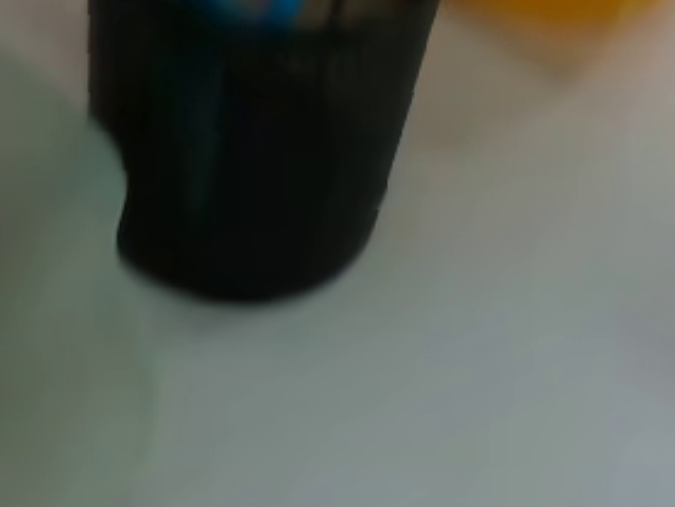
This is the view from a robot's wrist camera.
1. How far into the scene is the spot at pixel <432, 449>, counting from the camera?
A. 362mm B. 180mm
A
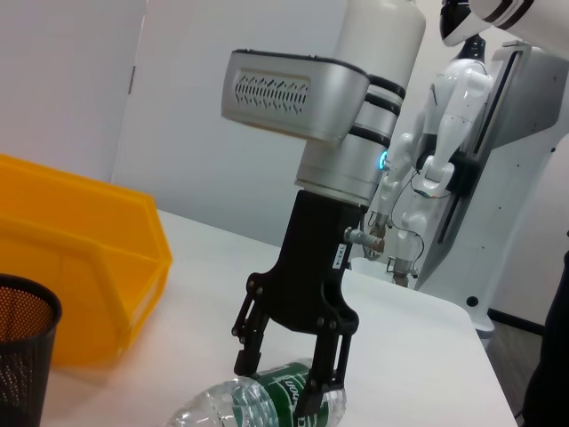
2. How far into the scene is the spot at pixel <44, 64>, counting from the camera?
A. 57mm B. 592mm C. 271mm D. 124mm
B
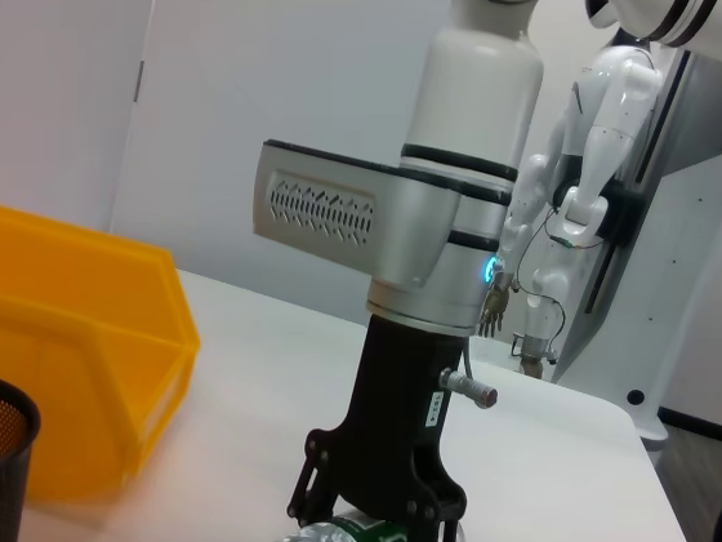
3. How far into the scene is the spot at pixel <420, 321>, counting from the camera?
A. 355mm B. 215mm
A
